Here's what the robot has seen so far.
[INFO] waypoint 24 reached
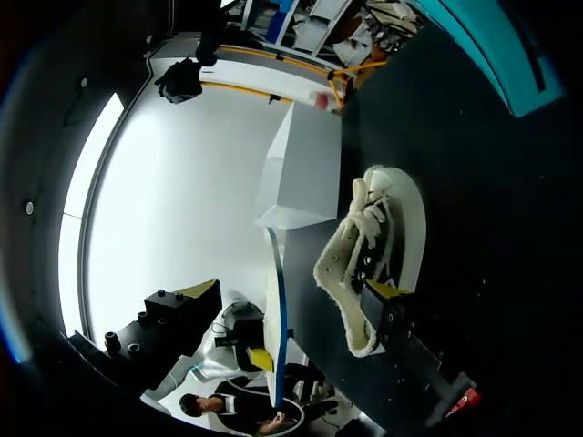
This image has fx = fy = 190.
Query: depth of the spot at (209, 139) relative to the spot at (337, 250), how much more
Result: Roughly 1.32 metres.
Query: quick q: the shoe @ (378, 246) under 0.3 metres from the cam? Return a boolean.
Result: True
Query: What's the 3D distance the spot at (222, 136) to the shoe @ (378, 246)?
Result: Roughly 1.78 metres.
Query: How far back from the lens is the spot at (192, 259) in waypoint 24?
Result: Roughly 1.40 metres.
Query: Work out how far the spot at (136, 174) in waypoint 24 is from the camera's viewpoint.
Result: Roughly 1.31 metres.
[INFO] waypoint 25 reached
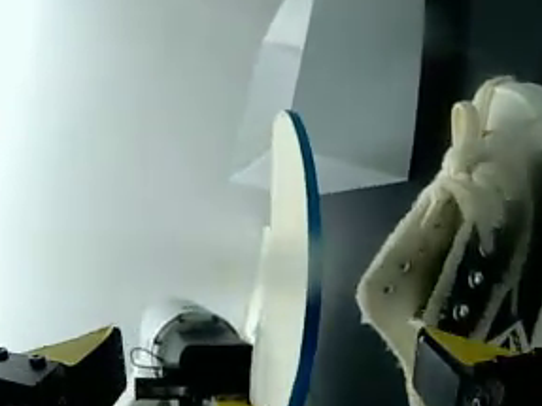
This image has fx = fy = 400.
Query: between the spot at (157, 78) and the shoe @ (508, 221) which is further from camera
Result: The spot at (157, 78).
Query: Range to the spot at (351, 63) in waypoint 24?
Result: Roughly 1.65 metres.
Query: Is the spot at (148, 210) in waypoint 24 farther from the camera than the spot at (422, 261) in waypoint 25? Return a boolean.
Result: True
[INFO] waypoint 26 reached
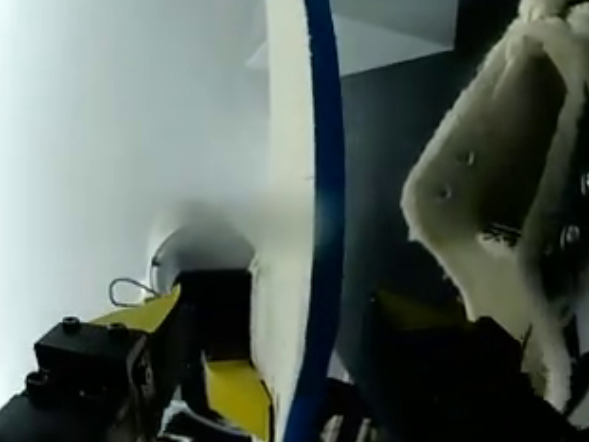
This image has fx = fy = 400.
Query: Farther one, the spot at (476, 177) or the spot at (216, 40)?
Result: The spot at (216, 40).
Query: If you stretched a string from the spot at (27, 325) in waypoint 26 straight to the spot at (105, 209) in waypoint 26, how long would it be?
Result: Roughly 0.69 metres.
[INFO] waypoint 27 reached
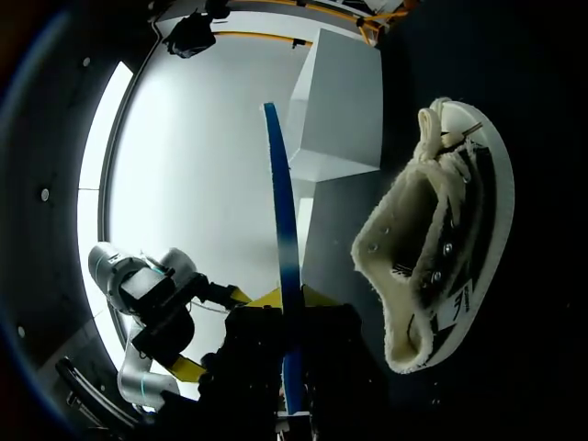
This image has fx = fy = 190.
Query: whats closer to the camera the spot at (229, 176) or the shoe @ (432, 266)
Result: The shoe @ (432, 266).
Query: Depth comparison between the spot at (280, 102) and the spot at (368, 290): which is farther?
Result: The spot at (280, 102).
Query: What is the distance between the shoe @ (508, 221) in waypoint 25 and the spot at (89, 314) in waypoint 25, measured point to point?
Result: Roughly 1.60 metres.
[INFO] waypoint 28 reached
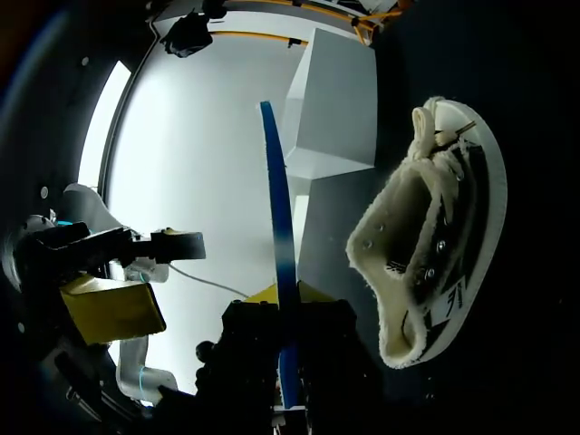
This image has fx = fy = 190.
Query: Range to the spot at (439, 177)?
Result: Roughly 0.09 metres.
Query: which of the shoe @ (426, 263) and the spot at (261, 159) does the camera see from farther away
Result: The spot at (261, 159).
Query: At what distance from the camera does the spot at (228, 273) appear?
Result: Roughly 1.52 metres.
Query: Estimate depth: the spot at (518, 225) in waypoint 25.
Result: Roughly 0.18 metres.
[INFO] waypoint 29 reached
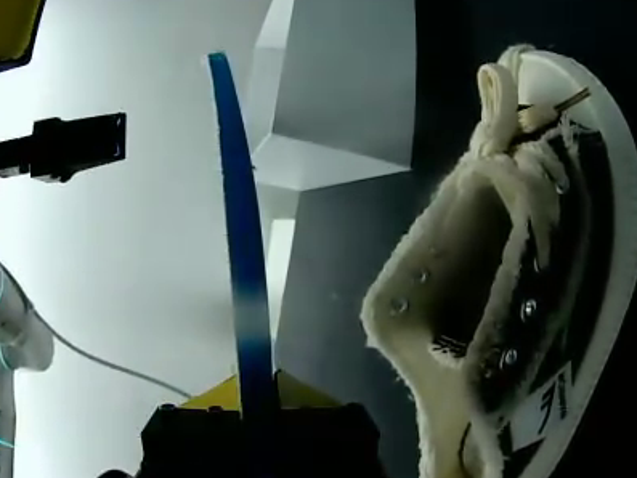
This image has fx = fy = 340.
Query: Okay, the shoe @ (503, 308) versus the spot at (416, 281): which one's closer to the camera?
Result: The shoe @ (503, 308).
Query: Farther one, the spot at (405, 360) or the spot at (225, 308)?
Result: The spot at (225, 308).
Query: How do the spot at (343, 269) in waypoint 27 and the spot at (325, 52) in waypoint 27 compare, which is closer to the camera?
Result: The spot at (325, 52) in waypoint 27.
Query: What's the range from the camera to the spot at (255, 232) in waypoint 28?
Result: Roughly 1.52 metres.
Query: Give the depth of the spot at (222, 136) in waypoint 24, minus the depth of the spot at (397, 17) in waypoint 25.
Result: 1.19 metres.
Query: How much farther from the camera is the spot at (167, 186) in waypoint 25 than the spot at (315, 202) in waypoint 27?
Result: 0.91 metres.
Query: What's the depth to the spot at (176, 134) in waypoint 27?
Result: Roughly 1.30 metres.
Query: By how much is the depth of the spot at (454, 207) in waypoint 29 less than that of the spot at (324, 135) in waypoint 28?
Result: 0.13 metres.
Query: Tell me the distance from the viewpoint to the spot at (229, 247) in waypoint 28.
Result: Roughly 1.50 metres.
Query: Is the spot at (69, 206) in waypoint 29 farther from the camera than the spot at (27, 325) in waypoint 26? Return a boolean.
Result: False
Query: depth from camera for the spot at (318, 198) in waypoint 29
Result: Roughly 0.57 metres.
